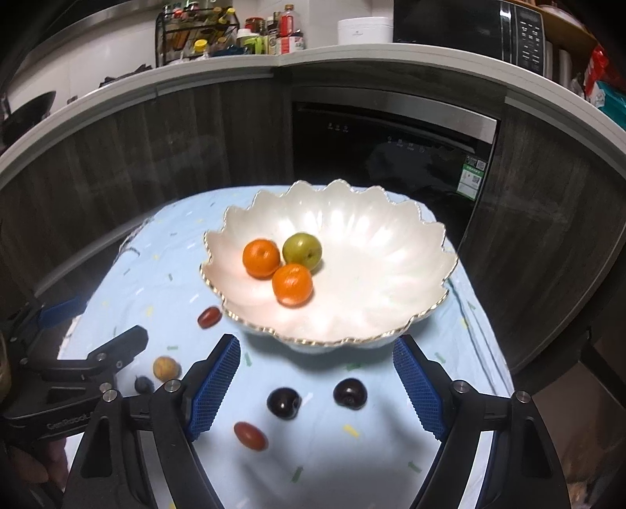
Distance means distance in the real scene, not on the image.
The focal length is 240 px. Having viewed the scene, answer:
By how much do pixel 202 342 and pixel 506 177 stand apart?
53.4cm

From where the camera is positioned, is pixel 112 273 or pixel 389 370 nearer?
pixel 389 370

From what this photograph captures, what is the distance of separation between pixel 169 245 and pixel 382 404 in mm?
382

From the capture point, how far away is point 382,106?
42.3cm

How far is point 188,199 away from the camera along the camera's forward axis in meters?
0.47

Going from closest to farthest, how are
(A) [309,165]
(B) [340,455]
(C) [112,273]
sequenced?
(B) [340,455], (C) [112,273], (A) [309,165]

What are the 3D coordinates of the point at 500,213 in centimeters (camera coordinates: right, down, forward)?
(35.3, -10.9, 34.9)

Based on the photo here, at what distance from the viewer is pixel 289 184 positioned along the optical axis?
32.56 inches

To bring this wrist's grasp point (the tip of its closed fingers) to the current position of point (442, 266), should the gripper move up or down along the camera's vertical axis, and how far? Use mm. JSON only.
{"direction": "up", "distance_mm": 41}

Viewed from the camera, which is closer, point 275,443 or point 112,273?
point 275,443

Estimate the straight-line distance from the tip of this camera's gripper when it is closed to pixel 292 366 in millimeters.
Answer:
103

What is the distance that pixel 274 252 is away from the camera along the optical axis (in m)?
0.28

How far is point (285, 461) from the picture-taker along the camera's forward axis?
0.14 m

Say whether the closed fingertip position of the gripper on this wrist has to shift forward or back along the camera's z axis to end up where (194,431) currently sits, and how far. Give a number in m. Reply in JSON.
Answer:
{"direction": "back", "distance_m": 0.071}

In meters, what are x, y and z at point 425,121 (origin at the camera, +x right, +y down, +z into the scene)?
(0.221, -0.301, 0.379)

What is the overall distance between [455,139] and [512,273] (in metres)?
0.29

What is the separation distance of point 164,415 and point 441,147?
531mm

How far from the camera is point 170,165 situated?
52.0cm

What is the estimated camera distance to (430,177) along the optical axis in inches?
17.34

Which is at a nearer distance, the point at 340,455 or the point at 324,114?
the point at 340,455

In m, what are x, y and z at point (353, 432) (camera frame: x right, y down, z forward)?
(0.031, 0.134, 0.163)

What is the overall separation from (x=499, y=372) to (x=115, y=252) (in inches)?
33.56

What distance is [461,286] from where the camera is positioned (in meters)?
0.28

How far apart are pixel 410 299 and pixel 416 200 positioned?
34.5cm

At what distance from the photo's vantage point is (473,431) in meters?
0.05

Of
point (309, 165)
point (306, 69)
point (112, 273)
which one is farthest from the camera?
point (309, 165)

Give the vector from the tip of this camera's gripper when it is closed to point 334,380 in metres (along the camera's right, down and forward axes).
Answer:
(0.016, 0.064, 0.073)
